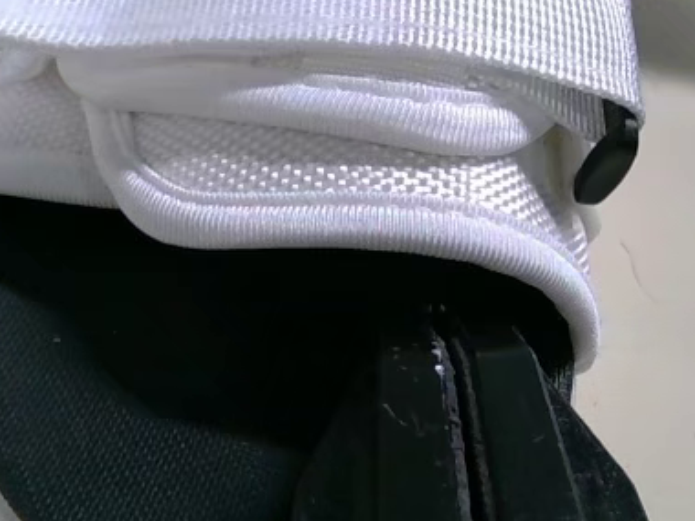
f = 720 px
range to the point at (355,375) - 74 mm.
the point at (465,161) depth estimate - 86 mm.
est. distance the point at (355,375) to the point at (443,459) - 15 mm.
